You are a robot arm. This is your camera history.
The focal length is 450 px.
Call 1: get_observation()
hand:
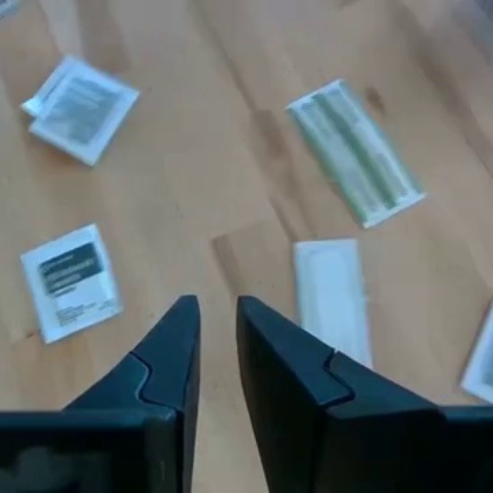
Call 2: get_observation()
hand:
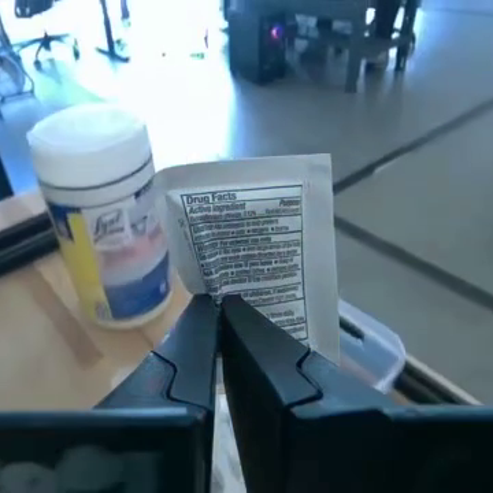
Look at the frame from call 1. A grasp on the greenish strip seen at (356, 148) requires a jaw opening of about 1.7 inches.
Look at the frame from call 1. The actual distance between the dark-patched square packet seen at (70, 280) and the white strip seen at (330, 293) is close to 5.9 inches.
